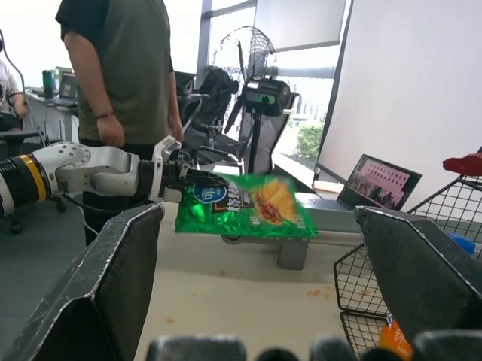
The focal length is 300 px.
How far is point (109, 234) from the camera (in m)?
0.07
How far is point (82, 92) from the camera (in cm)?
93.8
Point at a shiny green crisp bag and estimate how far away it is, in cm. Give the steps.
Pixel: (258, 206)
Endpoints: (181, 202), (303, 207)
Apparent span = √((303 − 181)² + (207 − 202)²) = 122 px
Physical span ≈ 19.1 cm
Depth = focal length × physical span / apparent span = 300 × 19.1 / 122 = 47.0 cm
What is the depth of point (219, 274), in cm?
42.7
